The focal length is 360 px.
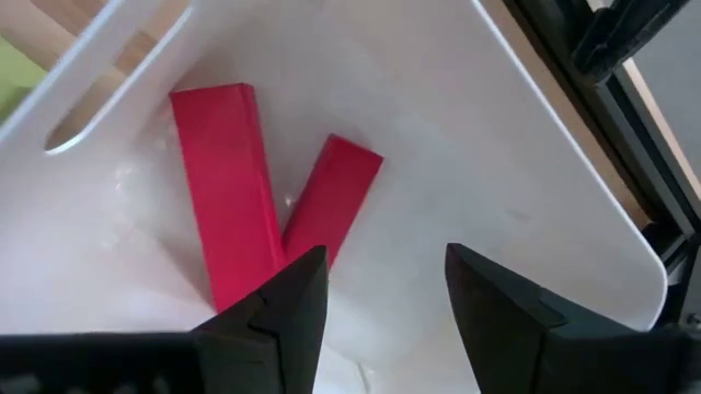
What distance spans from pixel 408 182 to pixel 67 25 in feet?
0.53

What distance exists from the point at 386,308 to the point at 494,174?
9.7 cm

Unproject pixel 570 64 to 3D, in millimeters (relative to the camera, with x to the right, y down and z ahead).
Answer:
(105, -66, 174)

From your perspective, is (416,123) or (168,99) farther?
(416,123)

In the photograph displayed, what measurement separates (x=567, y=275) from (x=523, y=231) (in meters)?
0.03

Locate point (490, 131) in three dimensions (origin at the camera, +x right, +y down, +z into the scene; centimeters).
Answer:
(6.4, -3.2, 17.1)

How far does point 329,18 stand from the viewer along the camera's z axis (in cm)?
15.6

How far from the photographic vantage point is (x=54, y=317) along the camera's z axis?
101mm

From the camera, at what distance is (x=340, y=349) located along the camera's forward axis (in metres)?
0.21

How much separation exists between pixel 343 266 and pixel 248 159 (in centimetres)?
8.1

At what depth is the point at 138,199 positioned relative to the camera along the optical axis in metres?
0.16

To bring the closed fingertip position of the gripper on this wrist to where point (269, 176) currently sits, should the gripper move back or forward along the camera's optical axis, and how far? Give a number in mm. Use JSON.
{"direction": "forward", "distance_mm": 45}

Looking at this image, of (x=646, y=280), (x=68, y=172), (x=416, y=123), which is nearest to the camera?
(x=68, y=172)

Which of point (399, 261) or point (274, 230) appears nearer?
point (274, 230)

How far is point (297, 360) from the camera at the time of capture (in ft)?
0.24

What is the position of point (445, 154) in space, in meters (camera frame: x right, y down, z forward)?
(0.047, -0.023, 0.189)

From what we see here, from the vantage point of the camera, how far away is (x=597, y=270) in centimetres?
15.8

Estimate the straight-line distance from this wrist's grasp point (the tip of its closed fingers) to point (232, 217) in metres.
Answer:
0.07

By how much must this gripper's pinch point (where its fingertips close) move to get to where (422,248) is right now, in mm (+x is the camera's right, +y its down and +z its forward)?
(26, 11, 92)

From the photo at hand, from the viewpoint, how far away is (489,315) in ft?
0.25

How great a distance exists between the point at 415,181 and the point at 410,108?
0.04 meters

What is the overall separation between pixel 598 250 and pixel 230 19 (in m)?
0.19

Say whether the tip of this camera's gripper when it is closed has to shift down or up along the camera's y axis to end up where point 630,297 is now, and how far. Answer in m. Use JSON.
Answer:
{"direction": "down", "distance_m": 0.023}

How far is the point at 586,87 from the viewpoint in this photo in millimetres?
182

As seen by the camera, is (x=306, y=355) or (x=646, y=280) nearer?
(x=306, y=355)

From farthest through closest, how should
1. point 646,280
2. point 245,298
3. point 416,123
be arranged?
point 416,123
point 646,280
point 245,298

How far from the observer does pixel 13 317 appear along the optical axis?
0.09m
